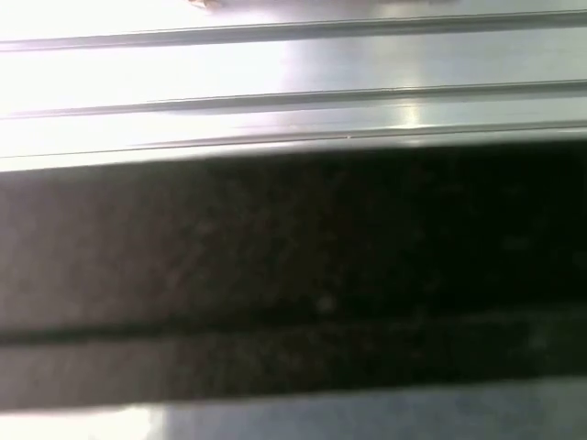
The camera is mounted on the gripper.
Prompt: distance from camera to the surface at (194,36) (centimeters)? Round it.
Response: 20 centimeters or so.

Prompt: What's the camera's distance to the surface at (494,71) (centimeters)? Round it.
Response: I'd say 20 centimeters.

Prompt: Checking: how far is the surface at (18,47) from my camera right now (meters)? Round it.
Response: Somewhere near 0.20 meters.

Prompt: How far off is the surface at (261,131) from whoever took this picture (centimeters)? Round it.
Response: The camera is 20 centimeters from the surface at (261,131).

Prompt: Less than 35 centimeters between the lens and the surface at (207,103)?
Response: yes

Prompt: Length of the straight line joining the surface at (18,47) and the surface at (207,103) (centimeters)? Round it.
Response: Looks like 11 centimeters.

